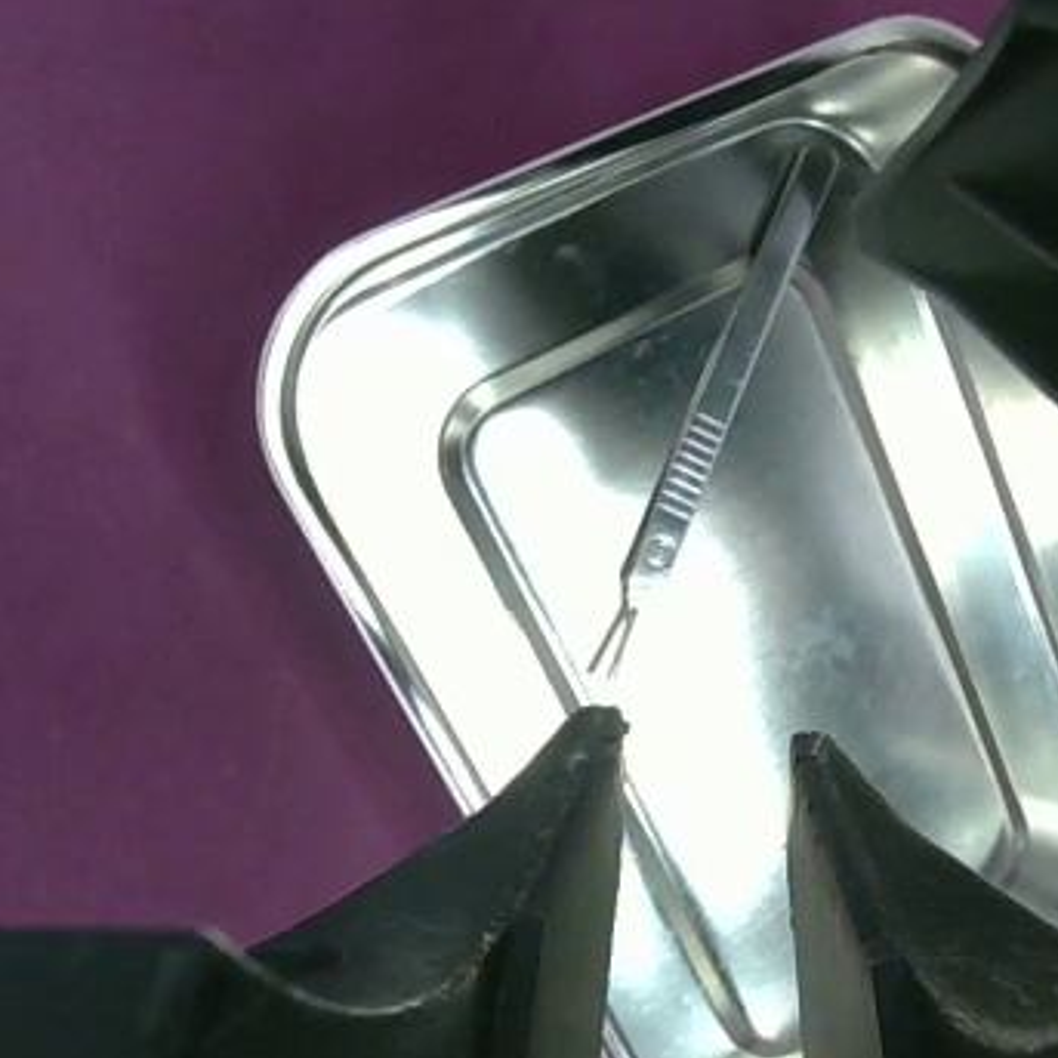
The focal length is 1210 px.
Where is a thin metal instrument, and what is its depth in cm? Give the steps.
Location: (806, 183)
Edges: (604, 668), (821, 150)
Size in pixels = sqrt((821 - 604)**2 + (668 - 150)**2) = 562 px
True size ~ 12.3 cm
Distance = focal length * true size / size in pixels = 1210 * 12.3 / 562 = 26.5 cm
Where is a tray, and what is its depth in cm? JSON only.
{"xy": [923, 578], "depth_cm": 29.1}
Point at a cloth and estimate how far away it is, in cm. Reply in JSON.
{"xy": [47, 109], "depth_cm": 20.2}
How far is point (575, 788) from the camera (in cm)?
11.5
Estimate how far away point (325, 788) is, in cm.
23.7
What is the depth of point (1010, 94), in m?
0.18
